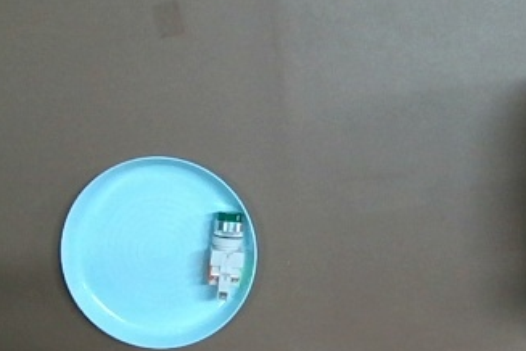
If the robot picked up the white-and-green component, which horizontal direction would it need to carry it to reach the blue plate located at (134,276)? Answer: Left.
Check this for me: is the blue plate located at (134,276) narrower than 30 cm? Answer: Yes.
